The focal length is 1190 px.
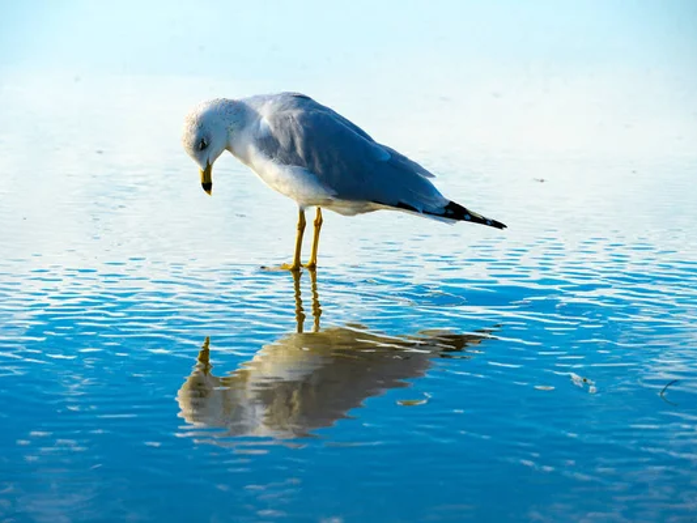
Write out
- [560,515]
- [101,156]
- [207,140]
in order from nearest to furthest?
[560,515], [207,140], [101,156]

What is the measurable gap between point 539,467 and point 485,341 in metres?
1.65

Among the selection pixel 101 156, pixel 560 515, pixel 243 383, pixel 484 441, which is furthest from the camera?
pixel 101 156

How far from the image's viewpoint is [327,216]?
905 centimetres

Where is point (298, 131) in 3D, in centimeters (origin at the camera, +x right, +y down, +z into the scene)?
(-28, -74, 680)

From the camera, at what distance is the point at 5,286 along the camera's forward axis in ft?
19.9

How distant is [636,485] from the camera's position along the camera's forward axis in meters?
3.45

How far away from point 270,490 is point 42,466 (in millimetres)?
707

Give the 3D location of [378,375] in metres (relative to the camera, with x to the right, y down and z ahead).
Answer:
(0.12, 0.45, 4.65)

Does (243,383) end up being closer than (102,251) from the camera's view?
Yes

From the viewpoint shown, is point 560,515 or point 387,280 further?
point 387,280

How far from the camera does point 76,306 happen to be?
566 centimetres

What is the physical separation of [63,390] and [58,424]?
0.40m

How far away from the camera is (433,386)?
4.49m

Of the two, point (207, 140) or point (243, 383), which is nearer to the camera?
point (243, 383)

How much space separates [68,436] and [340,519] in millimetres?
1079

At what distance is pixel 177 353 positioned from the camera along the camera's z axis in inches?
193

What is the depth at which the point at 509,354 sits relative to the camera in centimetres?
496

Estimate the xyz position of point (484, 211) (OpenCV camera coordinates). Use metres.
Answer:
(1.03, -0.38, 9.02)

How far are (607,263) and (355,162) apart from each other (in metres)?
1.65

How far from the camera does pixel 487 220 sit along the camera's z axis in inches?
270

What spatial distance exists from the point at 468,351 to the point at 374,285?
1.49 metres

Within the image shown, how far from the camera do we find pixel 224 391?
4387 millimetres
